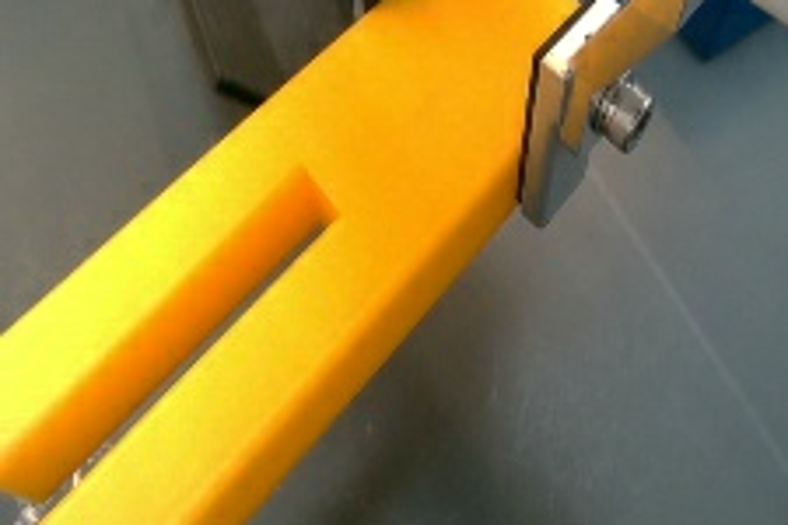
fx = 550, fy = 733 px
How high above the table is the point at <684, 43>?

0 in

